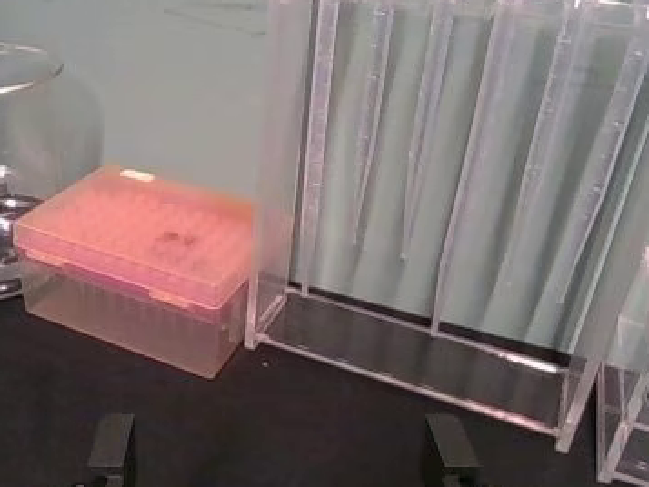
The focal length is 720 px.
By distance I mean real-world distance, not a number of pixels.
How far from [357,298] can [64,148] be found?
0.20 m

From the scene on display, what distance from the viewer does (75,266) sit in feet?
1.10

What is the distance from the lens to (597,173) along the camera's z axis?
0.33 meters

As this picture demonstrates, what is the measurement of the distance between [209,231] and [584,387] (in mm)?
184

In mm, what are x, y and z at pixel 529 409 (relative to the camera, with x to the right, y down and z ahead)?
(94, 76, 344)

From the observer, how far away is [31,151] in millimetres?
346

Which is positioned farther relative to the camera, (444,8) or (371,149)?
(371,149)

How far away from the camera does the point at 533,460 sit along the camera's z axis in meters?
0.32

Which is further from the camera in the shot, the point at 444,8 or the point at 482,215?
the point at 482,215

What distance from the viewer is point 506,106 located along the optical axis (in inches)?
13.07

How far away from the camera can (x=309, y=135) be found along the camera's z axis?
35.7 cm

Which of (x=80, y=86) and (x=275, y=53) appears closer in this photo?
(x=275, y=53)

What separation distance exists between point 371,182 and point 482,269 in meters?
0.07

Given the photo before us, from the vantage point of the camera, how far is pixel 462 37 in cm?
32.3

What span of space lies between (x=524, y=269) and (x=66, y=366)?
229 millimetres

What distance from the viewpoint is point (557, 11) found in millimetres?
279

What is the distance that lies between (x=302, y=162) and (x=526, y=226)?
11.3 cm

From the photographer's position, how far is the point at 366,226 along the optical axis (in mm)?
385

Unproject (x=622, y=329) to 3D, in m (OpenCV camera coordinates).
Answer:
(0.139, 0.040, 0.355)

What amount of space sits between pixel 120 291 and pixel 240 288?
0.06 metres

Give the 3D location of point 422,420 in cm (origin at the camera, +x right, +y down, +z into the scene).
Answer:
(4.3, 7.9, 33.2)
